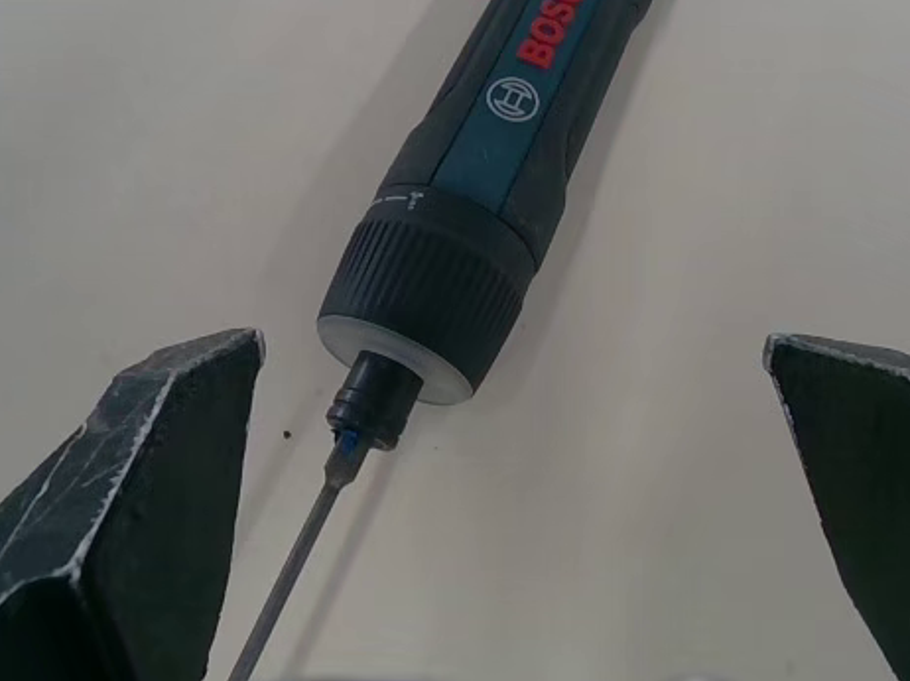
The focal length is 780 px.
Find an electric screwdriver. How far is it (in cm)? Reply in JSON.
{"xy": [454, 235], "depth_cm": 14.8}
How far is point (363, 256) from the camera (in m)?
0.15
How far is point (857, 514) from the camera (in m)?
0.08
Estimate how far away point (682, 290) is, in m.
0.17
